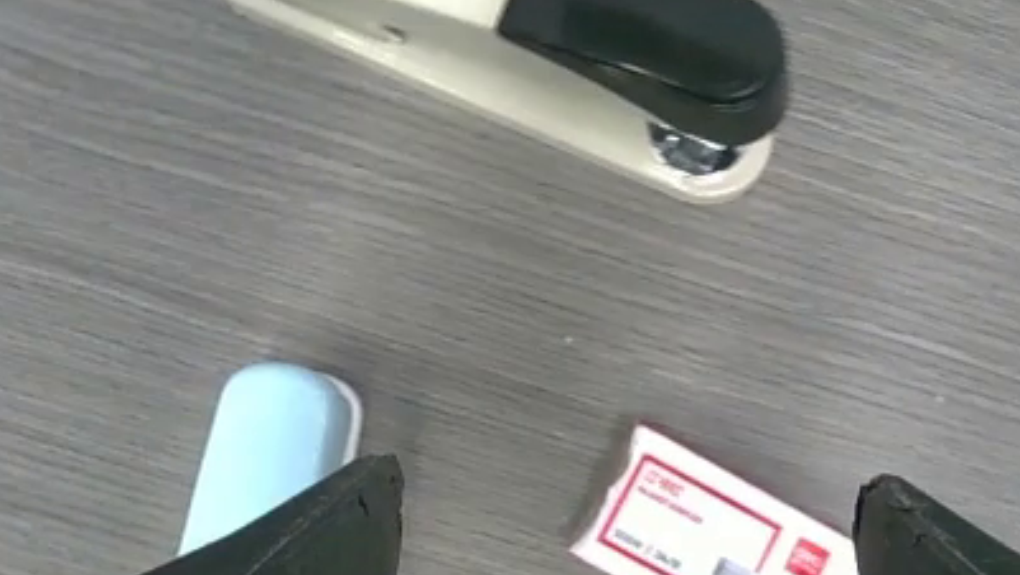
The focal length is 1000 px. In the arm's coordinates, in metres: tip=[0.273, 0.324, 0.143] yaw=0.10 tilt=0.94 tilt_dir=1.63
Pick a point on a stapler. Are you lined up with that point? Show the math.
Stapler: at (614, 57)
Where the gripper would land if lowered vertically: (605, 465)
Error right in the image ≈ -0.001 m
Error up in the image ≈ 0.090 m
Image right, in the arm's axes = (cos(yaw), sin(yaw)) = (cos(0.10), sin(0.10)) = (0.995, 0.100)
Image up, in the arm's axes = (-sin(yaw), cos(yaw)) = (-0.100, 0.995)
Move = error right × image right + error up × image up = -0.001 × (0.995, 0.100) + 0.090 × (-0.100, 0.995) = (-0.010, 0.089) m
Target = tip + move = (0.273, 0.324) + (-0.010, 0.089) = (0.263, 0.413) m
Distance to move = √((-0.010)² + 0.089²) = 0.090 m
Lined up (within 0.02 m)? 0.090 ≥ 0.02, so no
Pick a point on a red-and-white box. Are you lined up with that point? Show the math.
Red-and-white box: at (680, 527)
Where the gripper would land if lowered vertically: (605, 465)
Error right in the image ≈ 0.019 m
Error up in the image ≈ -0.016 m
Image right, in the arm's axes = (cos(yaw), sin(yaw)) = (cos(0.10), sin(0.10)) = (0.995, 0.100)
Image up, in the arm's axes = (-sin(yaw), cos(yaw)) = (-0.100, 0.995)
Move = error right × image right + error up × image up = 0.019 × (0.995, 0.100) + (-0.016) × (-0.100, 0.995) = (0.021, -0.014) m
Target = tip + move = (0.273, 0.324) + (0.021, -0.014) = (0.294, 0.310) m
Distance to move = √(0.021² + (-0.014)²) = 0.025 m
Lined up (within 0.02 m)? 0.025 ≥ 0.02, so no
